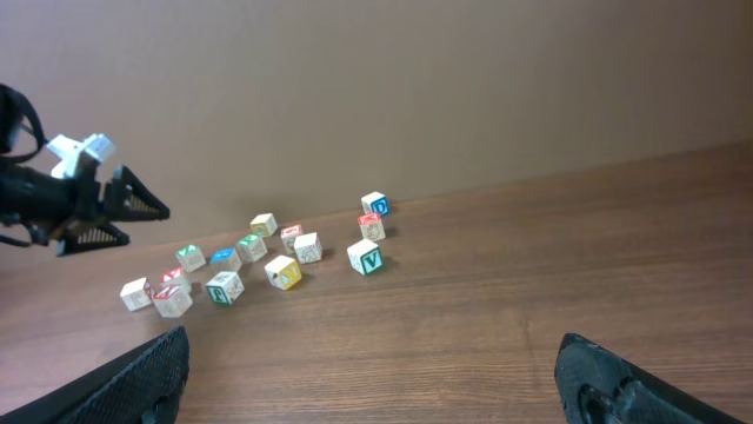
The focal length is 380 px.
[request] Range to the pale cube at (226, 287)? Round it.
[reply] I'd say 0.47 meters.
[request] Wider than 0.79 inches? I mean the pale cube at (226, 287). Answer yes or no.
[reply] yes
